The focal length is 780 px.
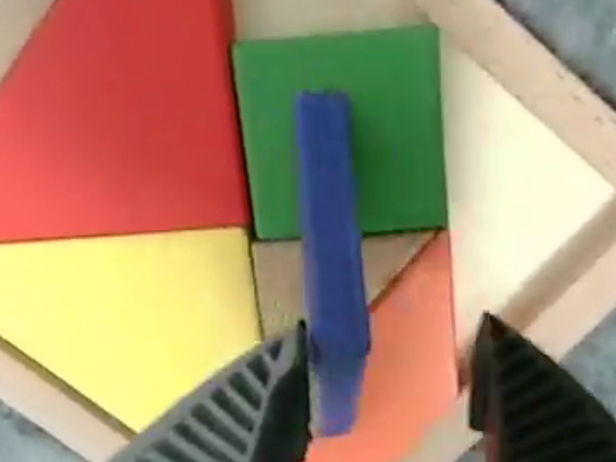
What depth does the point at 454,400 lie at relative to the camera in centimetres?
15.0

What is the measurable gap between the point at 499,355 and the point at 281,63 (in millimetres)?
60

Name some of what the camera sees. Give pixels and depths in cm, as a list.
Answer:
- green square (404,102): 13.3 cm
- red triangle (99,102): 14.0 cm
- yellow triangle (99,319): 15.4 cm

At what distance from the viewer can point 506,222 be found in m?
0.140

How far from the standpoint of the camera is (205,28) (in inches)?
5.26

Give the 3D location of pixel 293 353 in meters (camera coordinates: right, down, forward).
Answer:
(-0.002, 0.018, 0.118)

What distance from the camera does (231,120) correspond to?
0.455 feet

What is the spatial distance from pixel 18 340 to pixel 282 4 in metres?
0.082

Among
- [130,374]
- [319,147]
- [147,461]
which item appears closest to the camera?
[147,461]

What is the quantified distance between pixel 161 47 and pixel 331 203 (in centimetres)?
3.9

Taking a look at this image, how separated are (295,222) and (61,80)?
4.6 centimetres

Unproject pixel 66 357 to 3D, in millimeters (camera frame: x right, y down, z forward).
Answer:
(-47, 25, 157)

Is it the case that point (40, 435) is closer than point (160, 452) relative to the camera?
No

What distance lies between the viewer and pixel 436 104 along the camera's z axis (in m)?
0.133

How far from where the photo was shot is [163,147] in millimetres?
141

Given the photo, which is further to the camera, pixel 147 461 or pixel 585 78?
pixel 585 78

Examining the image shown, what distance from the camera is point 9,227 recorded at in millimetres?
149

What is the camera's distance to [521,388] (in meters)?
0.107
